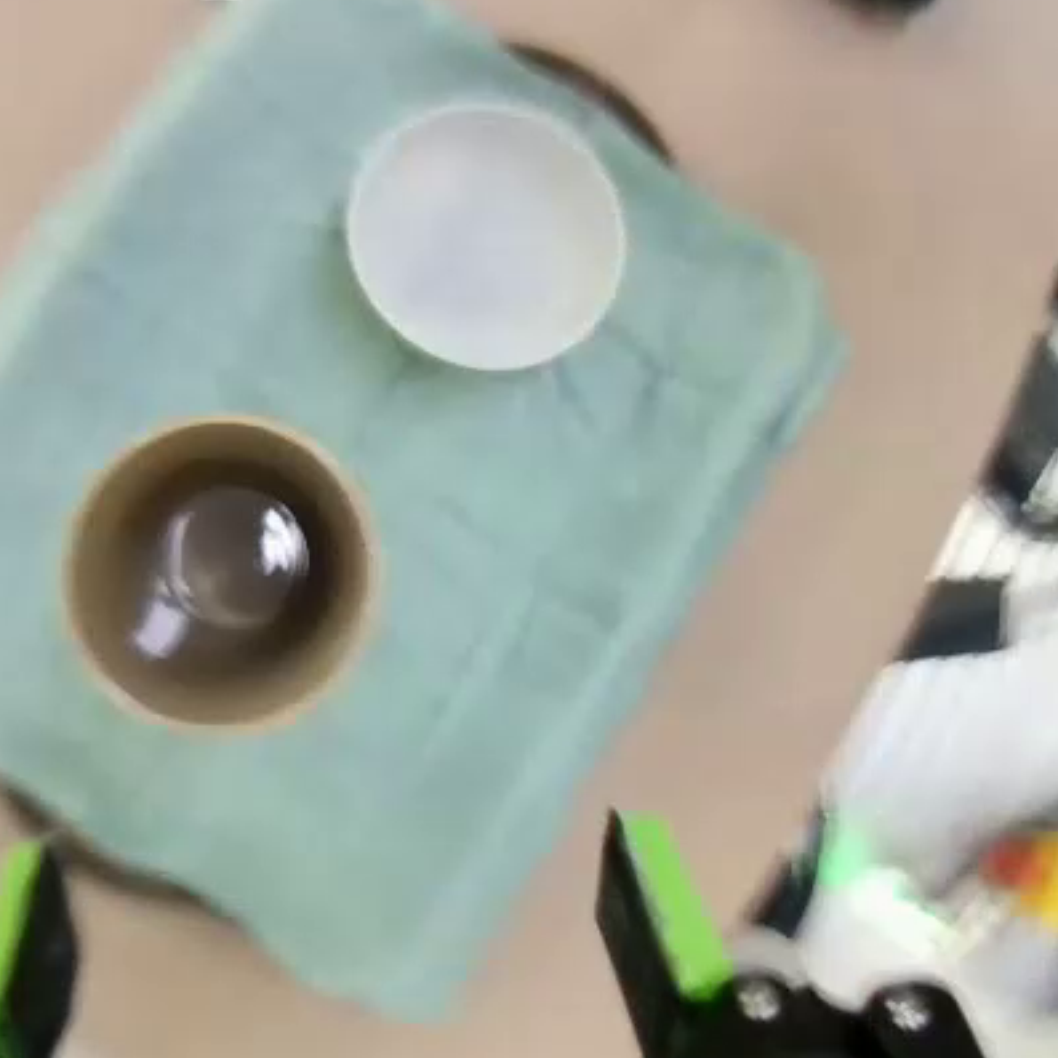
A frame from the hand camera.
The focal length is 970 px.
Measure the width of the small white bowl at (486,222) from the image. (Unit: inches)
Just about 4.6 in.

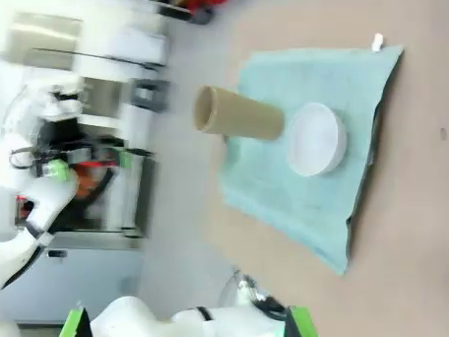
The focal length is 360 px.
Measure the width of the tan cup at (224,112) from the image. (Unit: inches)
Just about 2.8 in.

